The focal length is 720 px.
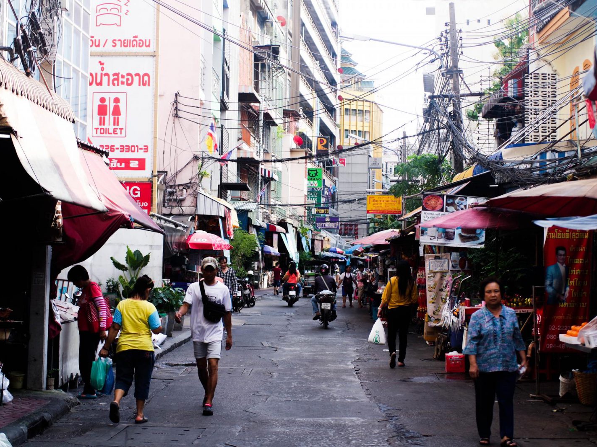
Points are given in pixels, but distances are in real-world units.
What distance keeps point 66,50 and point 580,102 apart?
9.52 metres

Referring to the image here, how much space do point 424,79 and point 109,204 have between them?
2929 cm

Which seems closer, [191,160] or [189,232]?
[189,232]

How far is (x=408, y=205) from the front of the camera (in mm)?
30027

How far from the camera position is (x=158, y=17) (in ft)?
84.2

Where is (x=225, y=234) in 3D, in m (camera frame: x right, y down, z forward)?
(-2.95, 0.44, 28.98)

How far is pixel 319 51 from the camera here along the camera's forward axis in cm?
6804

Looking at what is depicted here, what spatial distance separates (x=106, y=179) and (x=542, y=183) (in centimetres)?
755

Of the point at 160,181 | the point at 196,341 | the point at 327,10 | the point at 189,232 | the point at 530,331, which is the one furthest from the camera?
the point at 327,10

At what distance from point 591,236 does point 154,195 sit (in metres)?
18.8

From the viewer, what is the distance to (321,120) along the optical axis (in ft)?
238

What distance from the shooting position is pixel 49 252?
939 cm

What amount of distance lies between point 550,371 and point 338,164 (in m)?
62.2

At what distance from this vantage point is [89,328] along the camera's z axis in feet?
30.4

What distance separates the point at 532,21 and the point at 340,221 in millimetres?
49897

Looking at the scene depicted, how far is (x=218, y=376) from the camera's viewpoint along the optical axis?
1149cm

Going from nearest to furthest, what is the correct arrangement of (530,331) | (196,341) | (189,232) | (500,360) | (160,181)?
(500,360) < (196,341) < (530,331) < (189,232) < (160,181)

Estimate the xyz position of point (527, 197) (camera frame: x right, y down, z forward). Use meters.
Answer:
(3.02, -0.35, 9.45)

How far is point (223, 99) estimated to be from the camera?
3295 cm

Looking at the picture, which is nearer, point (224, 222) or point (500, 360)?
point (500, 360)

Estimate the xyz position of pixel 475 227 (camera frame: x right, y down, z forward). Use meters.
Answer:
(2.92, 0.06, 11.82)

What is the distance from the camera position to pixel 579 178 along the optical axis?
11.7 meters

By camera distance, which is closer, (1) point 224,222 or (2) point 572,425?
(2) point 572,425
